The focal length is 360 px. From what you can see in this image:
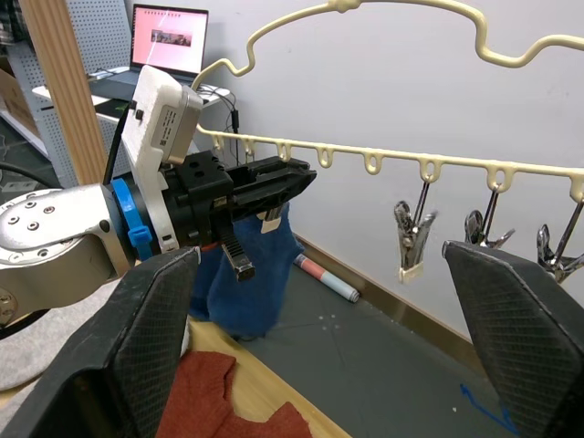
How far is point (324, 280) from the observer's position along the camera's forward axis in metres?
1.323

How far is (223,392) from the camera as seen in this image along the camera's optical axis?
0.360 meters

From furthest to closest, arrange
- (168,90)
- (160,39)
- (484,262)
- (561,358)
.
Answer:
1. (160,39)
2. (168,90)
3. (484,262)
4. (561,358)

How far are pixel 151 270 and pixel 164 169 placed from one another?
0.147 meters

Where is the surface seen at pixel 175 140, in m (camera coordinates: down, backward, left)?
(-0.042, -0.193, 0.064)

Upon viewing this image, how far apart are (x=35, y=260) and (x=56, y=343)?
0.259m

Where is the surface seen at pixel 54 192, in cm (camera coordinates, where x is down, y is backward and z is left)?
(-1.4, -20.9, 14.2)

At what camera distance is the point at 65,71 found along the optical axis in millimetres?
453

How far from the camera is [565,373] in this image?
0.201 ft

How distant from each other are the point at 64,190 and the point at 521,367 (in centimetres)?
23.5

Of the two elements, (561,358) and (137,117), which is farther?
(137,117)

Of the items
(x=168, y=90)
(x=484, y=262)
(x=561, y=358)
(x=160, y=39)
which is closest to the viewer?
(x=561, y=358)

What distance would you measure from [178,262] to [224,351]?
34.0 cm

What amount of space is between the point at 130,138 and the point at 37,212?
0.065m

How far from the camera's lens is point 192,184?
0.212m

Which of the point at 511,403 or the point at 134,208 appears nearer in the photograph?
the point at 511,403

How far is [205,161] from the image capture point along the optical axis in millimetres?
232

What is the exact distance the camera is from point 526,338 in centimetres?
7.1

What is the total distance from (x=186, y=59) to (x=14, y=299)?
122.7cm

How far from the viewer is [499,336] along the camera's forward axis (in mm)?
80

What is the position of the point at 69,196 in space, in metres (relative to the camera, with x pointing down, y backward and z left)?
(-0.012, -0.205, 0.130)

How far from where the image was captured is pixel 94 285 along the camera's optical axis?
20.8 centimetres

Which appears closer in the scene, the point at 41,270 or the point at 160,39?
the point at 41,270
